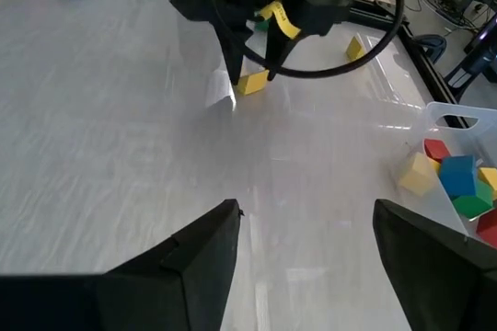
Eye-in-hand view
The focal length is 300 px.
Relative to the yellow block at 489,174, is a rightward gripper move in the camera view a move toward or away from it?
Toward
Suppose a camera move to centre the large yellow cube at 417,180 is too small. Which side of centre will the large yellow cube at 417,180 still be on, left or right?
Right
If I push the yellow block at 489,174 from its left side, will it move toward the centre or away from the centre of the photo?
Away from the centre
Scanning sideways across the image, starting from which edge, right or left, would the large yellow cube at 417,180 turn up sooner?
Right
